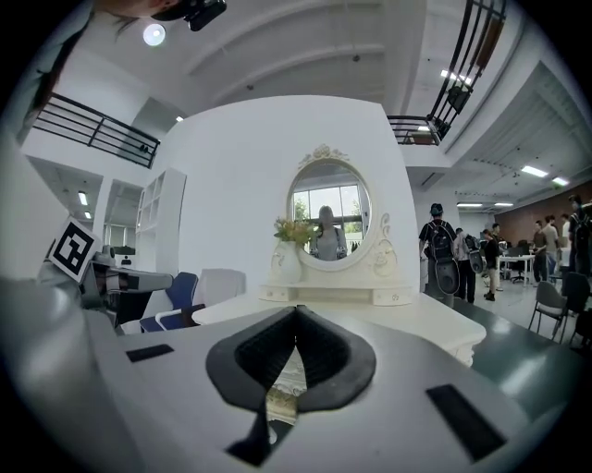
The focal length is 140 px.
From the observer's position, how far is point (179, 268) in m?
1.18

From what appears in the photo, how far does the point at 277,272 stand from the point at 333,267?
0.30 metres

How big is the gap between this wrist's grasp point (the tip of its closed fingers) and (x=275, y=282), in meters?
0.59

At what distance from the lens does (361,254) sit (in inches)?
24.50

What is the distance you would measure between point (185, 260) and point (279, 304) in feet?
3.70

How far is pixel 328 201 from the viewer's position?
0.72 m

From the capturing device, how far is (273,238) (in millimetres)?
817

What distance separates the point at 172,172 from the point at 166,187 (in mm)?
199

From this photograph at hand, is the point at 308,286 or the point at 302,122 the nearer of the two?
the point at 308,286

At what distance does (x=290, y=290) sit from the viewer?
2.106ft

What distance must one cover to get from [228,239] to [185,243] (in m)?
0.62

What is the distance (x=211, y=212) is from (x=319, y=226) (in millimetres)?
892

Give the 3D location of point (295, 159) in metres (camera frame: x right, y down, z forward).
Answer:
(0.022, -0.495, 0.805)

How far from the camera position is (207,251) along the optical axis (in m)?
1.03

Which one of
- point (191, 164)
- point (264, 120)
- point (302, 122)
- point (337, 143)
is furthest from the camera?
point (191, 164)

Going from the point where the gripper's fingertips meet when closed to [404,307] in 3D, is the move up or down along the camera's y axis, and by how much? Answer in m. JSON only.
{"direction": "down", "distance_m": 0.221}

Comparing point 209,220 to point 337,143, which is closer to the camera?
point 337,143

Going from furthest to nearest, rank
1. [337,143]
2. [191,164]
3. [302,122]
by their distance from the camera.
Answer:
[191,164] → [302,122] → [337,143]

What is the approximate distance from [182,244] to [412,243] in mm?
1798

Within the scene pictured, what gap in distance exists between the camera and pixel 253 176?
0.91m

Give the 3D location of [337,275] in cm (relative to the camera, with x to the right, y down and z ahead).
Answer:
(22.2, 18.7, 65.1)

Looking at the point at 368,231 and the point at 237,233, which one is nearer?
the point at 368,231

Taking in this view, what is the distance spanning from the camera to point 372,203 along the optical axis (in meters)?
0.62

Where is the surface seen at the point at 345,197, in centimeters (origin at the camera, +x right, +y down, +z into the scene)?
(28.0, -21.3, 68.6)

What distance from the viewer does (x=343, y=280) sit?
635 millimetres

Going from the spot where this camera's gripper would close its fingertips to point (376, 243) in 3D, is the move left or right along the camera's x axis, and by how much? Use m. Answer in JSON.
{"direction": "right", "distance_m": 0.411}

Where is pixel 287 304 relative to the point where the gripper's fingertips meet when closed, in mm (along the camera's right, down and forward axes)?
(-15, 250, 489)
